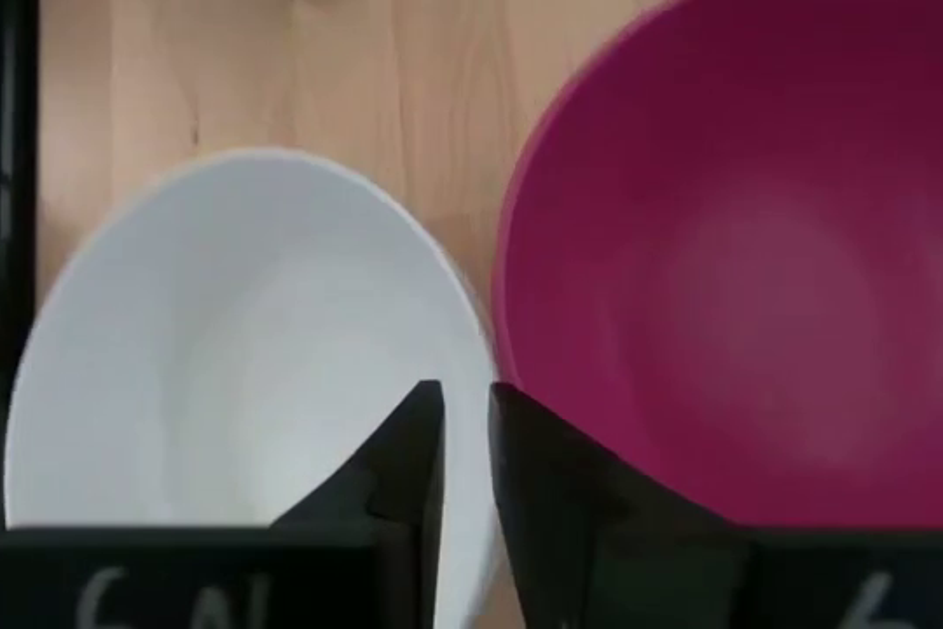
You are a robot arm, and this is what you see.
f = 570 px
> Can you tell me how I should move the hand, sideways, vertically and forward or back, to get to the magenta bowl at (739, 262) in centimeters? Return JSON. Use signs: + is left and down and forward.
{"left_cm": -9.1, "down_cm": -0.8, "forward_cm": 7.8}
